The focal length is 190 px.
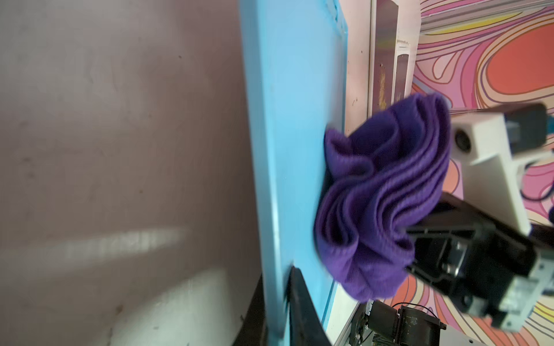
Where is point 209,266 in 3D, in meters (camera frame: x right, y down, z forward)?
(-0.035, 0.047, 0.101)

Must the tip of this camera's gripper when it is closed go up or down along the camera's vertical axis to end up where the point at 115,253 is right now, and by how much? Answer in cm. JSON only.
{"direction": "up", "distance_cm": 2.3}

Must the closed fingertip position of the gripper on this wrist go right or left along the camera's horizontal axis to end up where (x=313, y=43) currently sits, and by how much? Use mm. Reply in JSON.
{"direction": "right", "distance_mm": 19}

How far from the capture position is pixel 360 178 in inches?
5.43

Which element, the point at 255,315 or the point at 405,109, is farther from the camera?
the point at 405,109

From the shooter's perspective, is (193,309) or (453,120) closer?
(193,309)

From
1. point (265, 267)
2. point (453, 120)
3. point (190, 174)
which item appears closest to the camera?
point (265, 267)

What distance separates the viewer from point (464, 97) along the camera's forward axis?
0.595 meters

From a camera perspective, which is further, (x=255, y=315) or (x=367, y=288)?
(x=367, y=288)

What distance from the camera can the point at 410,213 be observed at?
0.132m

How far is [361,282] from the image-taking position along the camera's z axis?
0.171 m

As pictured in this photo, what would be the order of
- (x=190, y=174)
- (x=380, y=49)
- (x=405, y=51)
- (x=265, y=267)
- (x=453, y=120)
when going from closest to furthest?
1. (x=265, y=267)
2. (x=190, y=174)
3. (x=453, y=120)
4. (x=380, y=49)
5. (x=405, y=51)

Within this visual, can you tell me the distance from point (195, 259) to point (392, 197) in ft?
0.406

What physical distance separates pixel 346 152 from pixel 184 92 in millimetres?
124

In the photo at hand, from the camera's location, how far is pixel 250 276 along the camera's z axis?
127 millimetres

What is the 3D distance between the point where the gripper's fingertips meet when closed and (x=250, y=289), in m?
0.046

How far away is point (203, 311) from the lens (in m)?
0.102

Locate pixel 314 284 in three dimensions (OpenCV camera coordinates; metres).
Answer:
(0.029, 0.080, 0.146)

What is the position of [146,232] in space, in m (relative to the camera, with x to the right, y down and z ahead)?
(-0.051, 0.023, 0.075)

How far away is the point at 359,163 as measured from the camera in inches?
5.55

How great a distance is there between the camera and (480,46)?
0.574 meters

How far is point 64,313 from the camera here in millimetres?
60

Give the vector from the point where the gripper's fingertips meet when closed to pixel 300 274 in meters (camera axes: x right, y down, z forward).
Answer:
(0.010, -0.010, -0.015)

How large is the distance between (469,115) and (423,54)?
68.8cm

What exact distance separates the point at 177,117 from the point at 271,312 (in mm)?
76

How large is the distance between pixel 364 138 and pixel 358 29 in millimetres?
134
